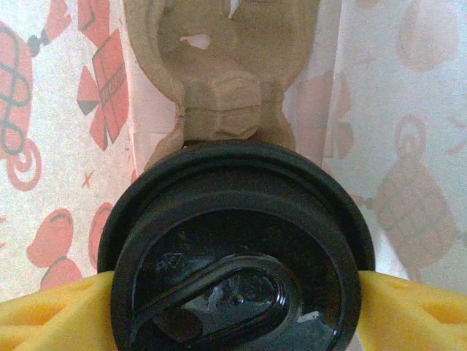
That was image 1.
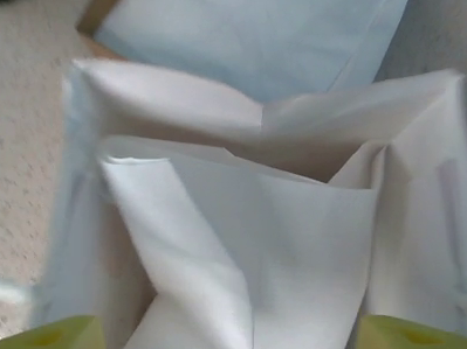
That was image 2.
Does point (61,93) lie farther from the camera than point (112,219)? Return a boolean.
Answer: true
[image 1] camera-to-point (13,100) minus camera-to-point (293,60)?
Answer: around -6.3 centimetres
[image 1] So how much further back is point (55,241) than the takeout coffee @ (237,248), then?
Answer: around 2.4 centimetres
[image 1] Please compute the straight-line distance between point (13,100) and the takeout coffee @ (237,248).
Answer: around 7.7 centimetres
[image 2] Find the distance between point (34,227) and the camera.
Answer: around 38.8 centimetres
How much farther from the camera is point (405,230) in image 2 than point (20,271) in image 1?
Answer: 7.2 centimetres
